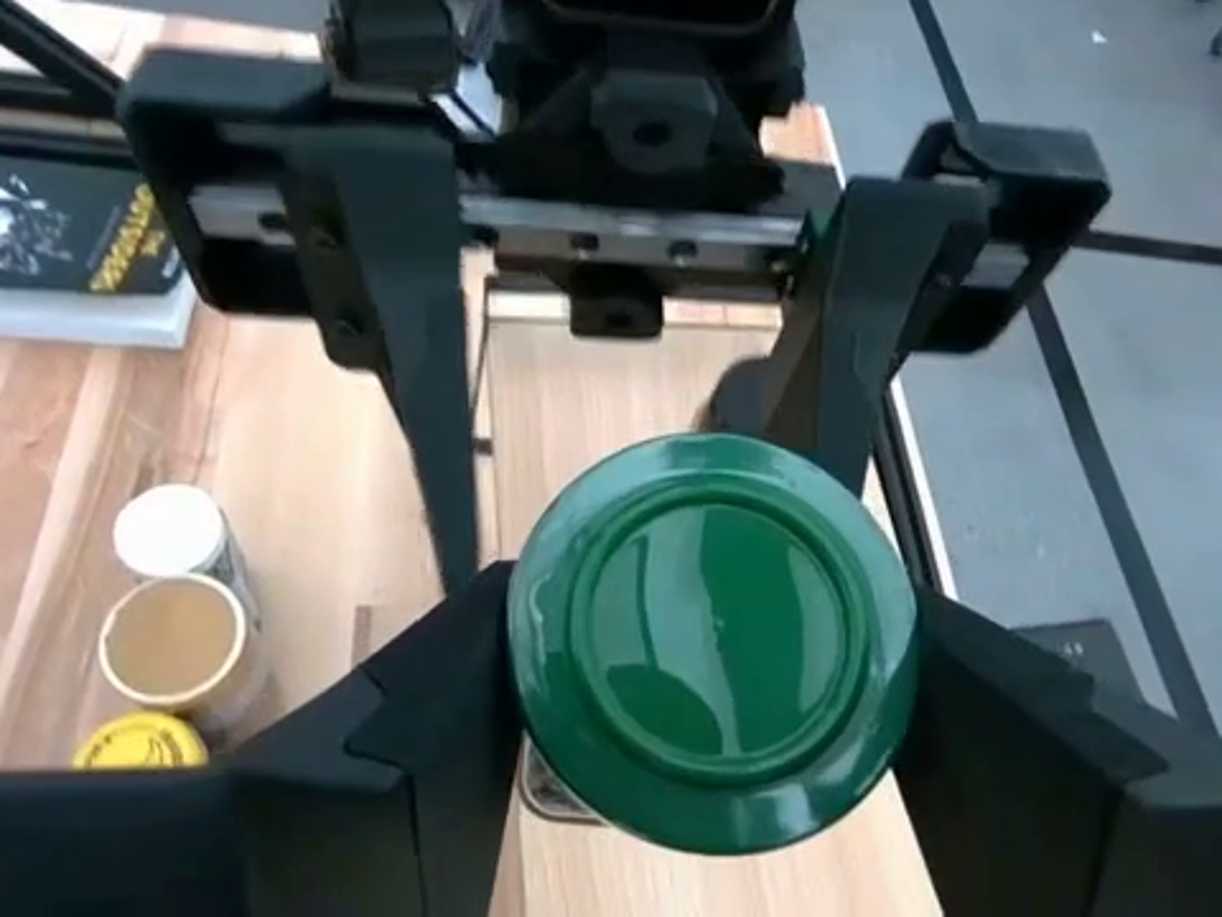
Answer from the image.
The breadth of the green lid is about 4.2 centimeters.
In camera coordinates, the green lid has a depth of 8.7 centimeters.
